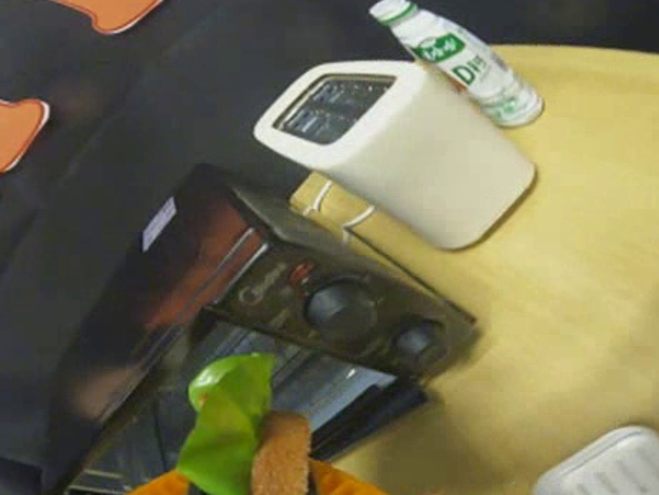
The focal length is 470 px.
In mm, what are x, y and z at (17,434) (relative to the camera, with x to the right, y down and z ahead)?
(-765, 517, 883)

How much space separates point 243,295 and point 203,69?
1.755 feet

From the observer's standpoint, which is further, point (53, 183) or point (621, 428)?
point (53, 183)

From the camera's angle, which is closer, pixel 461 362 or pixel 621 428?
pixel 621 428

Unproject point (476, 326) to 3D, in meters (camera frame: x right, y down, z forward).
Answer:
(0.141, 0.081, 0.422)

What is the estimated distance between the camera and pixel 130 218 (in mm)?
726

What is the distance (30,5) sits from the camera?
0.494 meters

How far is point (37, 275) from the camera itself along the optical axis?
71.3 cm

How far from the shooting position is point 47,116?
590 mm

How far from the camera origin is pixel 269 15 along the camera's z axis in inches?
24.80

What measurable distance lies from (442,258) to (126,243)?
0.526m

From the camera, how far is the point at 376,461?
396mm

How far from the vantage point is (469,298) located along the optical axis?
0.449 metres

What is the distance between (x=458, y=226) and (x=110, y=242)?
0.574 metres

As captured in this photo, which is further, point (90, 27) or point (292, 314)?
point (90, 27)

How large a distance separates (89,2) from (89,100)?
0.598ft

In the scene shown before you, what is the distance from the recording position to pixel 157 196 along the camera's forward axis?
0.724 meters
